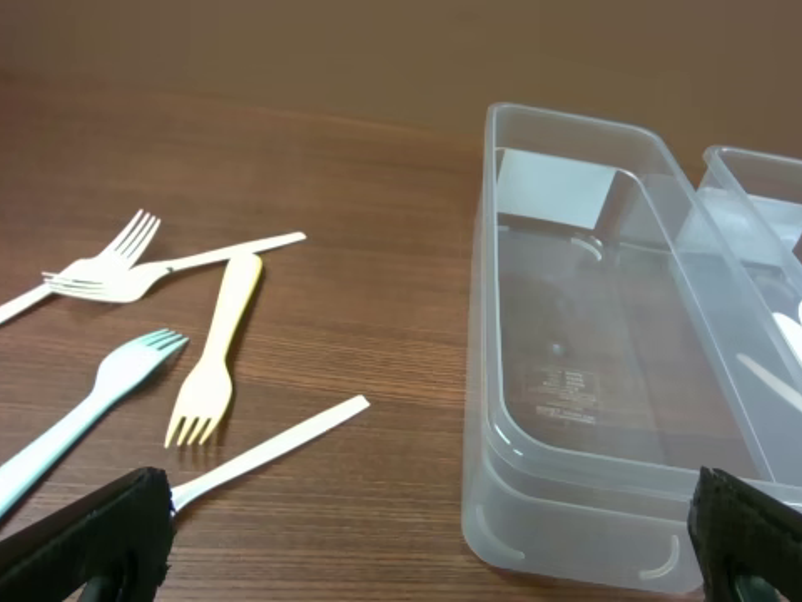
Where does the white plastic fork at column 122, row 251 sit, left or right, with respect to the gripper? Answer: Pretty sure it's left.
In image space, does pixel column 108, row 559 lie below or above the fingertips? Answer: In the 2D image, pixel column 108, row 559 is below the fingertips.
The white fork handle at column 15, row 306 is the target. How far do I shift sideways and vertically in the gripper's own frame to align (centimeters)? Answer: You'd move 24.2 cm left and 6.7 cm down.
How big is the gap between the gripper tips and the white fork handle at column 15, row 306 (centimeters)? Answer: It's 32.6 cm.
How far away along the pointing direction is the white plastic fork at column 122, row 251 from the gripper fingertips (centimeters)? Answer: Close to 26.5 cm.
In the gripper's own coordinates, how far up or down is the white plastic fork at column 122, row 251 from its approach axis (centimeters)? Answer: It's 5.5 cm down in the gripper's frame.
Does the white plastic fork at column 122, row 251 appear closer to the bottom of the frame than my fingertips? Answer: No.
